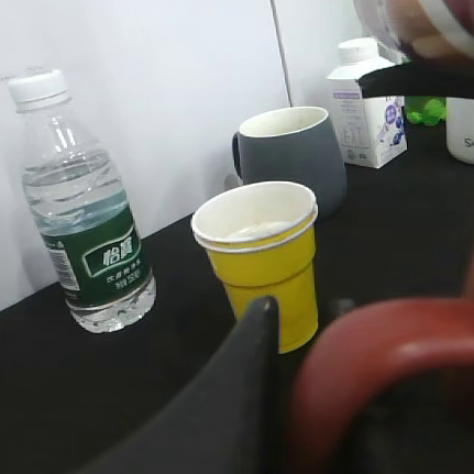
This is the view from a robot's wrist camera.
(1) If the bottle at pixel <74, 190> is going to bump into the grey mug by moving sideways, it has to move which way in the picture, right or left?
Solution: right
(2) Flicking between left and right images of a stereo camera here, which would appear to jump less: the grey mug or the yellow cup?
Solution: the grey mug
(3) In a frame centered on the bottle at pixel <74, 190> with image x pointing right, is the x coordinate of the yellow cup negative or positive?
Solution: positive
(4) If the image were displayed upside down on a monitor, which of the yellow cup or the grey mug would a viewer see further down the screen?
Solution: the grey mug
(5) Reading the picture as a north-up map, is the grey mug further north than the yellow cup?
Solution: yes
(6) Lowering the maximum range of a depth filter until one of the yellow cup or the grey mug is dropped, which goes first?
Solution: the grey mug
